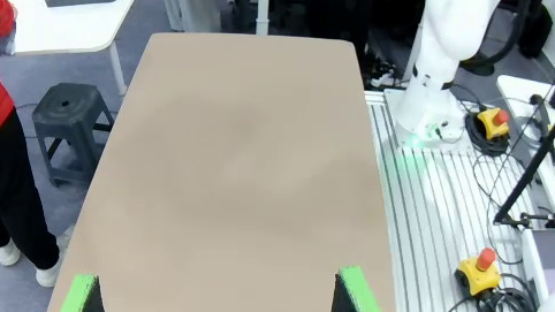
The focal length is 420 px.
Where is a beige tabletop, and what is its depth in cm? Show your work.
Location: (230, 173)
Edge pixels: (75, 235), (387, 228)
Span in the image = √((387 - 75)² + (235 - 228)²) = 312 px
True span ≈ 59.4 cm
Depth = focal length × true span / span in the image = 420 × 59.4 / 312 = 80.0 cm
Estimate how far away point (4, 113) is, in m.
0.994
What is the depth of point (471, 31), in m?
0.765
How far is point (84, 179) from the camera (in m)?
1.911
